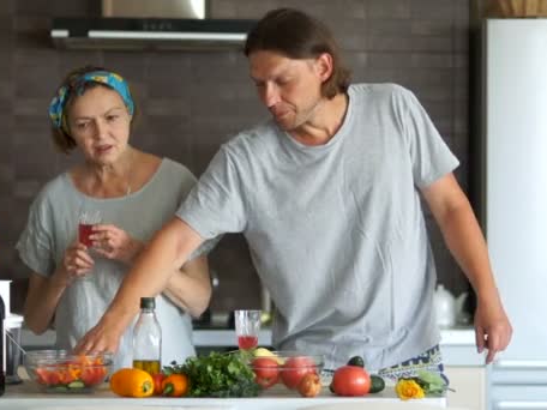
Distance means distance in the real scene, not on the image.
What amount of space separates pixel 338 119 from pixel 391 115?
116mm

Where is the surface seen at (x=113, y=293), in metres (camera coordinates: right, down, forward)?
(-0.37, 0.21, 3.07)

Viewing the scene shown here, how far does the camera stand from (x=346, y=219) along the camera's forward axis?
2.86 m

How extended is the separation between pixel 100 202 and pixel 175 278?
0.27 meters

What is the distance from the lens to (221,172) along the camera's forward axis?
9.51 ft

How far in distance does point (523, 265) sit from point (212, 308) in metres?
1.21

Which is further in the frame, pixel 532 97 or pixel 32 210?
pixel 532 97

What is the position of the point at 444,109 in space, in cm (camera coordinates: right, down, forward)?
(68, -38, 524)

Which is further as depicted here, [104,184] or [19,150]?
[19,150]

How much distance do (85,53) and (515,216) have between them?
69.6 inches

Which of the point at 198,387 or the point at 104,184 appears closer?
the point at 198,387

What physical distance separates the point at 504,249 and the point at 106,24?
5.48ft

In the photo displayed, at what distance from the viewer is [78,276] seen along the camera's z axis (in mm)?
3011

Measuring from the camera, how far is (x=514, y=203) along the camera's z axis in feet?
15.9

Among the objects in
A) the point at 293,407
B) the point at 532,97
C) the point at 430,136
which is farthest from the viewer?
the point at 532,97

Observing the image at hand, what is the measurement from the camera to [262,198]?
288 cm

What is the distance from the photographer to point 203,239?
2.92 meters

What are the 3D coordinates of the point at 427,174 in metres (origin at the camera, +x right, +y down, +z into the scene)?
(0.34, -0.07, 2.92)

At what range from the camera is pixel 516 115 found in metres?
4.87

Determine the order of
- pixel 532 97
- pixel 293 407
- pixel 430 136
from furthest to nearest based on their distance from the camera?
1. pixel 532 97
2. pixel 430 136
3. pixel 293 407

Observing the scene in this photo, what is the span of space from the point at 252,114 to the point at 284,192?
234cm

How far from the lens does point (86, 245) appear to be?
2886 mm

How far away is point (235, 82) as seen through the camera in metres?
5.19
